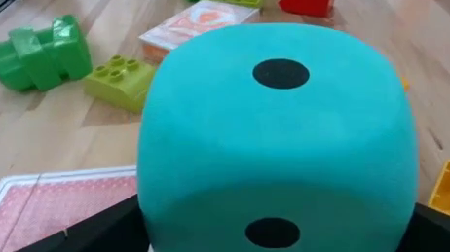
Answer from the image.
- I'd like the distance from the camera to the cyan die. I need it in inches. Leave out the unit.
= 2.5
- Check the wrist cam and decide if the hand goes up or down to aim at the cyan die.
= up
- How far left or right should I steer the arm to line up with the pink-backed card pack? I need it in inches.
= 4.2 left
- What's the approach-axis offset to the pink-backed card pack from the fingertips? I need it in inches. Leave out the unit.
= 1.4
